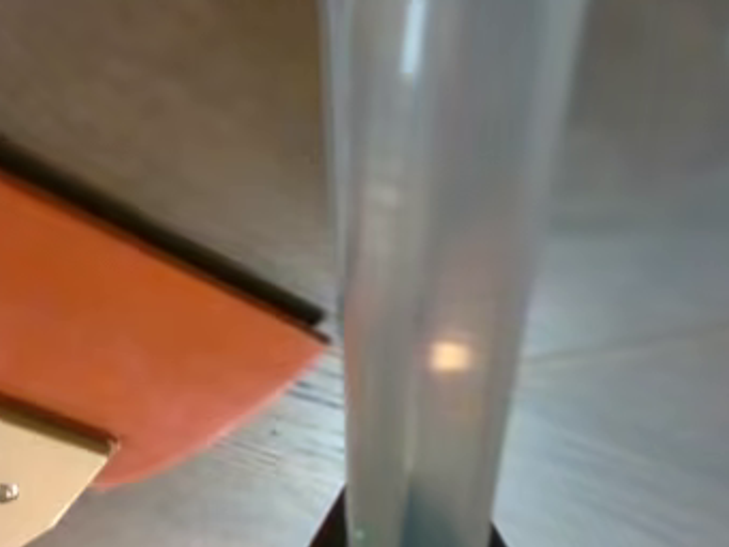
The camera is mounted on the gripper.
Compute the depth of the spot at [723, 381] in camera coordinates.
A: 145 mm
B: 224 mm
B

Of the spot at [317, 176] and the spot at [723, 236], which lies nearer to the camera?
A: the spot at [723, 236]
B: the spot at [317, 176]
B

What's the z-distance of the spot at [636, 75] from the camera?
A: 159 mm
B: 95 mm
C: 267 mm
A

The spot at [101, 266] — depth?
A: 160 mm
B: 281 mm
A

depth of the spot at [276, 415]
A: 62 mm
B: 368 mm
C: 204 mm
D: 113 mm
C

